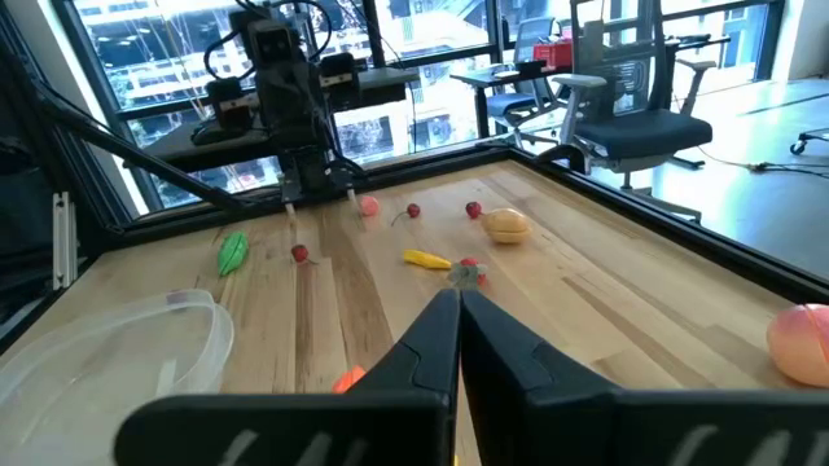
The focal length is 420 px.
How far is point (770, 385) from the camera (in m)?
0.278
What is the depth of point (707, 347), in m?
0.316
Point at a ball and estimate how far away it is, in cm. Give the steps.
Pixel: (798, 328)
Opposite edges: (797, 306), (797, 381)
Span in pixels = 381 - 306 = 75 px
True span ~ 4.8 cm
Depth = focal length * true span / span in pixels = 420 * 4.8 / 75 = 26.9 cm
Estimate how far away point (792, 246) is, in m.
1.911
